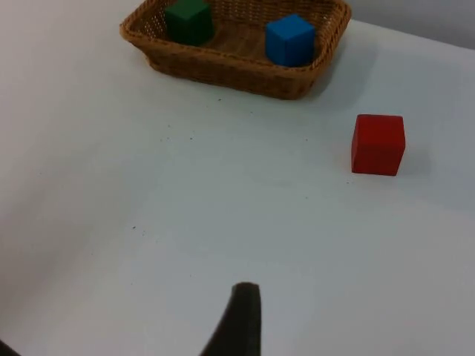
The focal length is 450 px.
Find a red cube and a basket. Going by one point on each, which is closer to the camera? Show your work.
Red cube: pixel (378, 144), depth ≈ 48.7 cm
Basket: pixel (231, 70), depth ≈ 60.0 cm
Compare the depths: 48.7 < 60.0
Answer: red cube
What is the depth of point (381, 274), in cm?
43.9
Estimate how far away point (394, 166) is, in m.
0.509
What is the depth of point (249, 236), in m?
0.475
